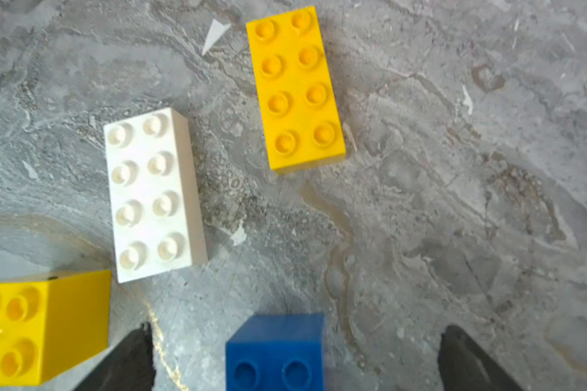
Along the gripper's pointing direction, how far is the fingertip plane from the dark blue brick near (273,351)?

0.013 meters more.

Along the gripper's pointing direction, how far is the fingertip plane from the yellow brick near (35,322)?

0.027 meters more.

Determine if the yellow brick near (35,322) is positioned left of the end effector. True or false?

true

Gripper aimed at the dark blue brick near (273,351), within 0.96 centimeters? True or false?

false

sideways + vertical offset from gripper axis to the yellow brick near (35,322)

Move 0.095 meters left and 0.024 meters down.

